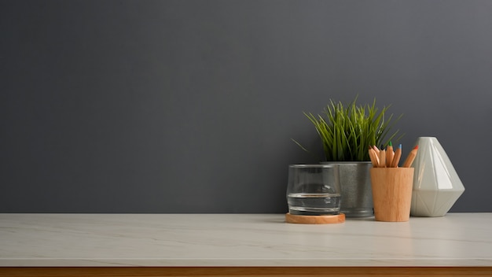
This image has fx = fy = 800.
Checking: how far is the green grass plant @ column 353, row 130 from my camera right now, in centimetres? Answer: It's about 145.2 centimetres away.
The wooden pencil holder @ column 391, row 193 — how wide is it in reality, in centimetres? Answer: I'd put it at 6.6 centimetres.
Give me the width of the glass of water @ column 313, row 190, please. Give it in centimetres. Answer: That'd be about 9.0 centimetres.
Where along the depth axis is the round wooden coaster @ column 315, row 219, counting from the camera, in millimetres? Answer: The round wooden coaster @ column 315, row 219 sits about 1340 millimetres away.
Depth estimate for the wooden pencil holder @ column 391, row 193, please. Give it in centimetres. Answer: Approximately 136.5 centimetres.
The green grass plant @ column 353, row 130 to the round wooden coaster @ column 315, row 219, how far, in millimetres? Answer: Roughly 202 millimetres.
